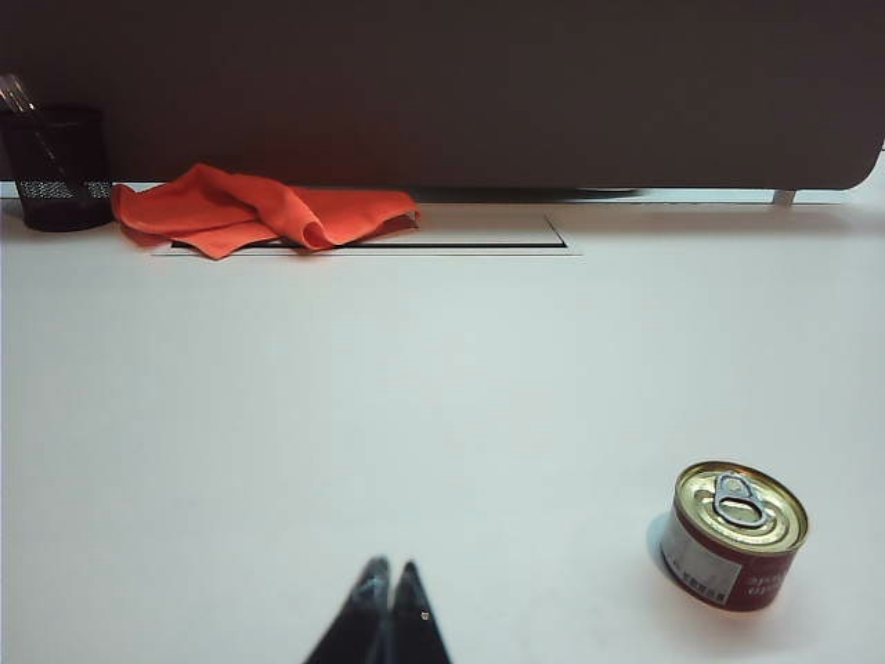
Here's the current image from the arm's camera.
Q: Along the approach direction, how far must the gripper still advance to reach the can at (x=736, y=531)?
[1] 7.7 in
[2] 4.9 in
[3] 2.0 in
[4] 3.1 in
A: [2]
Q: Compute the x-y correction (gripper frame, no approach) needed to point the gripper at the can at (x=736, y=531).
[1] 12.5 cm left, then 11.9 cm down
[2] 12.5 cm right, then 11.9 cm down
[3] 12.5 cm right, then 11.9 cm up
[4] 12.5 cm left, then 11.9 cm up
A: [2]
